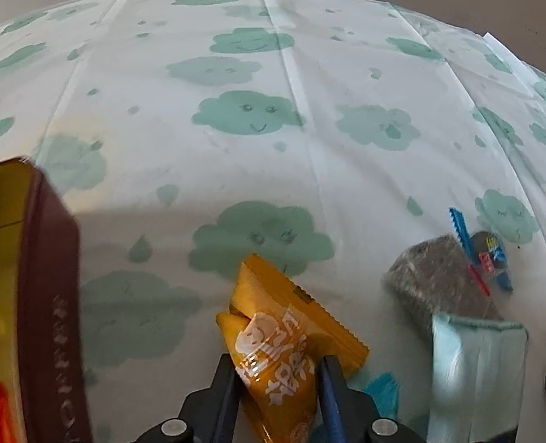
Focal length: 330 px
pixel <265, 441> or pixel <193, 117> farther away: Pixel <193, 117>
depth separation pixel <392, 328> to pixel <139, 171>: 1.1 inches
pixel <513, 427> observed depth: 3.9 inches
